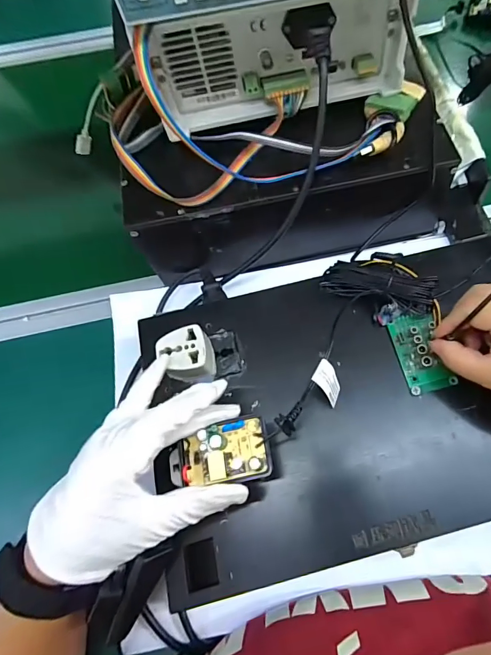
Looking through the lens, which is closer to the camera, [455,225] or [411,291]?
[411,291]

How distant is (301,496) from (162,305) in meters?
0.235

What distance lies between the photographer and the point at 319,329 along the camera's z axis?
0.339 m

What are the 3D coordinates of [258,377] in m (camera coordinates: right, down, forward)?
(0.014, 0.044, 0.339)

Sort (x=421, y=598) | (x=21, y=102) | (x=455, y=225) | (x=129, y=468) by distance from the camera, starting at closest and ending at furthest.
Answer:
(x=129, y=468) → (x=421, y=598) → (x=455, y=225) → (x=21, y=102)

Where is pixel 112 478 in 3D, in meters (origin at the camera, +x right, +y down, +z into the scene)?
(-0.072, 0.086, 0.241)

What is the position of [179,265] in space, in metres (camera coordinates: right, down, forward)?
(-0.063, -0.062, 0.429)

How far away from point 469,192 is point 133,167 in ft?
1.161

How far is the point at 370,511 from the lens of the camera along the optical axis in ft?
0.939

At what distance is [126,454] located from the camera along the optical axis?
241 millimetres

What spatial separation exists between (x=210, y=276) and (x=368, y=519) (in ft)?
0.861

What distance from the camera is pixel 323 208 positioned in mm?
375

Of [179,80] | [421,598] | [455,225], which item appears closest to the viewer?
[421,598]

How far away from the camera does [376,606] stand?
0.888 feet

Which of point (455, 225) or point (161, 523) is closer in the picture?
point (161, 523)

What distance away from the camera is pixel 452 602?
25.6cm

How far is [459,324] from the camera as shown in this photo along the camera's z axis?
0.265m

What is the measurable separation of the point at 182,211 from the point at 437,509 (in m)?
0.312

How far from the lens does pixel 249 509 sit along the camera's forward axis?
30.6 centimetres

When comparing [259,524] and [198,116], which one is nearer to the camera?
[259,524]

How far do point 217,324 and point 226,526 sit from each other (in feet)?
0.535

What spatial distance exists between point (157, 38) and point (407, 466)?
371 mm

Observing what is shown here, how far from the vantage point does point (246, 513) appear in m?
0.305
